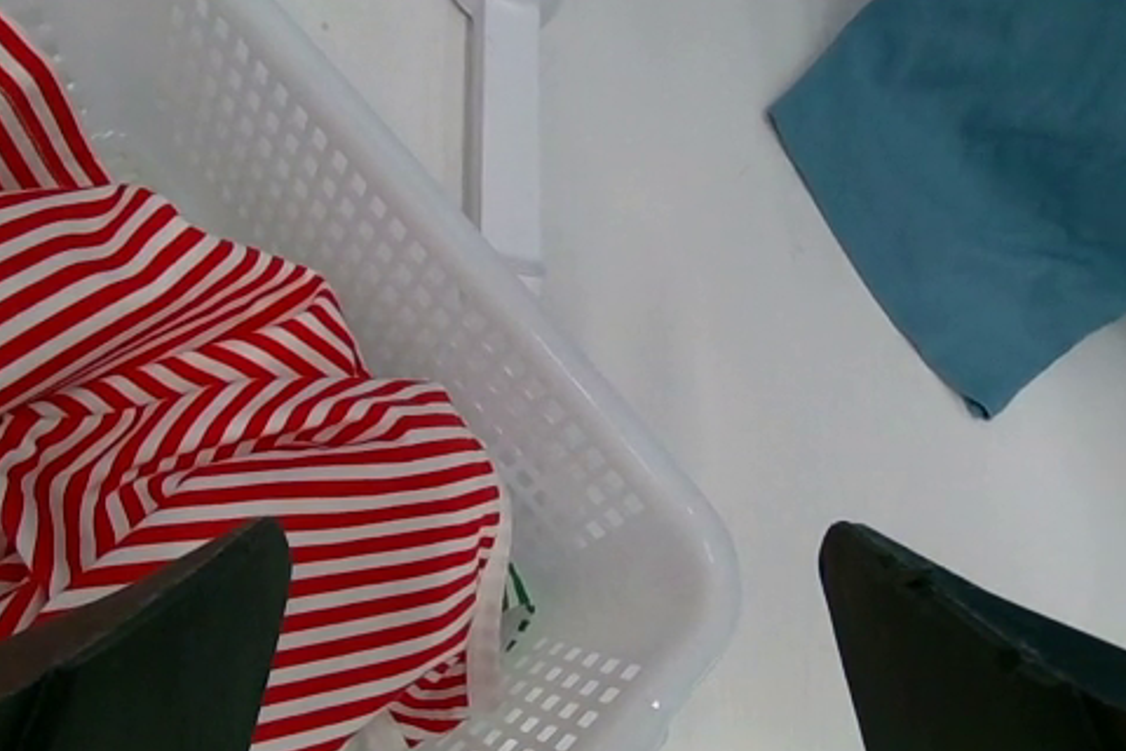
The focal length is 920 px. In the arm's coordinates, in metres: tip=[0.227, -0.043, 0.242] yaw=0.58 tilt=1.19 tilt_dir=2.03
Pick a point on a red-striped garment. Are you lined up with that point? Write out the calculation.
Red-striped garment: at (71, 381)
Spot straight below the gripper: (420, 620)
Error right in the image ≈ -0.107 m
Error up in the image ≈ 0.062 m
Image right, in the arm's axes = (cos(yaw), sin(yaw)) = (cos(0.58), sin(0.58)) = (0.836, 0.548)
Image up, in the arm's axes = (-sin(yaw), cos(yaw)) = (-0.548, 0.836)
Move = error right × image right + error up × image up = -0.107 × (0.836, 0.548) + 0.062 × (-0.548, 0.836) = (-0.123, -0.007) m
Target = tip + move = (0.227, -0.043) + (-0.123, -0.007) = (0.104, -0.050) m
Length of the move = √((-0.123)² + (-0.007)²) = 0.123 m
Lined up (within 0.02 m)? 0.123 ≥ 0.02, so no
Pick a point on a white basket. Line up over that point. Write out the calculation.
White basket: at (207, 97)
Spot straight below the gripper: (420, 620)
Error right in the image ≈ -0.088 m
Error up in the image ≈ 0.188 m
Image right, in the arm's axes = (cos(yaw), sin(yaw)) = (cos(0.58), sin(0.58)) = (0.836, 0.548)
Image up, in the arm's axes = (-sin(yaw), cos(yaw)) = (-0.548, 0.836)
Move = error right × image right + error up × image up = -0.088 × (0.836, 0.548) + 0.188 × (-0.548, 0.836) = (-0.177, 0.109) m
Target = tip + move = (0.227, -0.043) + (-0.177, 0.109) = (0.050, 0.066) m
Length of the move = √((-0.177)² + 0.109²) = 0.208 m
Lined up to begin with (within 0.02 m)? 0.208 ≥ 0.02, so no
